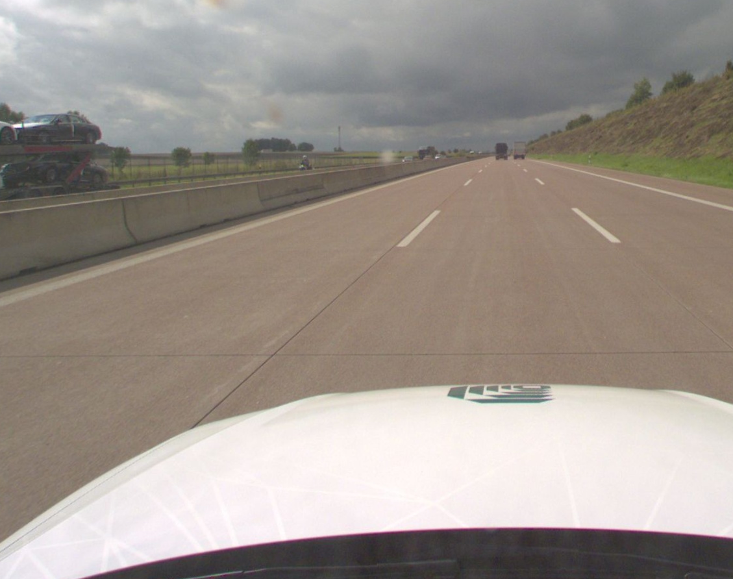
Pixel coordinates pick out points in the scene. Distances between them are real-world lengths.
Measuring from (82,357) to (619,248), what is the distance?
23.2 ft

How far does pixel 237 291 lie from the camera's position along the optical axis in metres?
7.55

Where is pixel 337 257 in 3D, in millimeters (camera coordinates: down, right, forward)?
(-500, -346, 9622)

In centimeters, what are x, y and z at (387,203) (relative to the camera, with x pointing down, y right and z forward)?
(-252, 71, 1887)

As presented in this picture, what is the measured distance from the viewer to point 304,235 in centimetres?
1212

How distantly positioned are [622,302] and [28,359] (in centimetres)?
502

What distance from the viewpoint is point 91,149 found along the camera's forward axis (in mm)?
30356

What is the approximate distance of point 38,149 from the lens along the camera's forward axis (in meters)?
27.4

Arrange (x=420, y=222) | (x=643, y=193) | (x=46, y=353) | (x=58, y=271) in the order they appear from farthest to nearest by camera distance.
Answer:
(x=643, y=193) → (x=420, y=222) → (x=58, y=271) → (x=46, y=353)

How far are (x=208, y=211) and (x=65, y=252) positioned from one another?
4622mm

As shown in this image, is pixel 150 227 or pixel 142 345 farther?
pixel 150 227

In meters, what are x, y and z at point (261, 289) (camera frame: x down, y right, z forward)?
(-0.06, -1.10, 7.65)

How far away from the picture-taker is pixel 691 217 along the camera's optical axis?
12.7 metres

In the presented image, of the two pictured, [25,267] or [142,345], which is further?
[25,267]

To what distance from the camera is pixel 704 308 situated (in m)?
5.58

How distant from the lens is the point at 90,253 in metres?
10.6

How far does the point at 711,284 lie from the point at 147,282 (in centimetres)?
657

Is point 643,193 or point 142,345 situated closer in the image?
point 142,345

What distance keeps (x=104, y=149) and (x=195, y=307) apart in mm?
27159

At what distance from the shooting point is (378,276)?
26.0 feet

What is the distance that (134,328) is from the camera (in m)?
6.31

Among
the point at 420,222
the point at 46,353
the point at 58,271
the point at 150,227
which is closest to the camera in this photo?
the point at 46,353

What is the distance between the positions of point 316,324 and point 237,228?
328 inches
